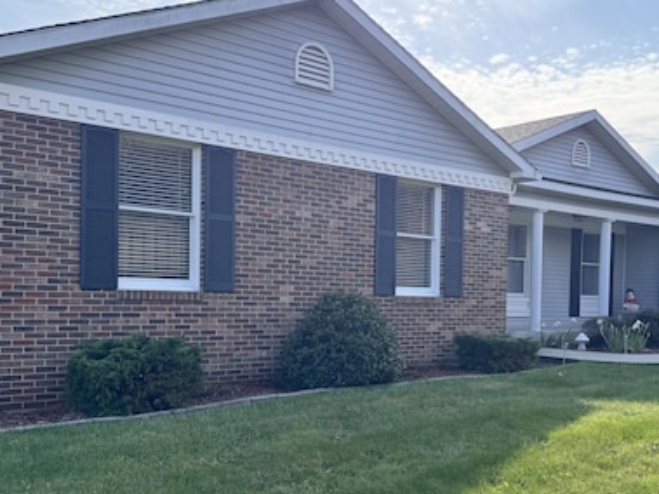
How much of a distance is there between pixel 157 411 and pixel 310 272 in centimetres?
329

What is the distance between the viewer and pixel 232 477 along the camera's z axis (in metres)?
5.00

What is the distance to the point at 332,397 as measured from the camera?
8.03 metres

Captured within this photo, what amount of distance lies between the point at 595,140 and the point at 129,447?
13.0 m

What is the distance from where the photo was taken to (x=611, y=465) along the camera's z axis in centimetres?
507

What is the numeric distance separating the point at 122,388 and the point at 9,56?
11.4 feet

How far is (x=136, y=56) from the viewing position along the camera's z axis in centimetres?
902

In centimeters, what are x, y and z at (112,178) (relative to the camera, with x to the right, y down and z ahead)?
(-237, -73, 859)

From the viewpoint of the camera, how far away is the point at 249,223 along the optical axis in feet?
31.8

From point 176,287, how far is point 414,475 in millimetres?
4926

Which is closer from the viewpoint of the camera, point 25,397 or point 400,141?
point 25,397

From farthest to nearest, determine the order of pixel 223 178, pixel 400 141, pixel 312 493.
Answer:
pixel 400 141
pixel 223 178
pixel 312 493

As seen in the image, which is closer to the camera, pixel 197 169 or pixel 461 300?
pixel 197 169

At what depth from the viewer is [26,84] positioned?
821cm

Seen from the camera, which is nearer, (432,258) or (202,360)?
(202,360)

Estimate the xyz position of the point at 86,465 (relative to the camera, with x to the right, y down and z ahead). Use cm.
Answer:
(-171, 155, 537)

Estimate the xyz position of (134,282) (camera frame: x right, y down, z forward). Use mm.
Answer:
(-2219, 423, 8848)

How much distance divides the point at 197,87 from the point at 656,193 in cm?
1209

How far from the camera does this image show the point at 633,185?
1676 centimetres

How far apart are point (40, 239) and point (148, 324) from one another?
1.49 meters

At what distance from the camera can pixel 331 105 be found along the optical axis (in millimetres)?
10634

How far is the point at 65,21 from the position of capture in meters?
8.26

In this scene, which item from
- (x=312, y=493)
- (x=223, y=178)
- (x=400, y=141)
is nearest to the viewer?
(x=312, y=493)
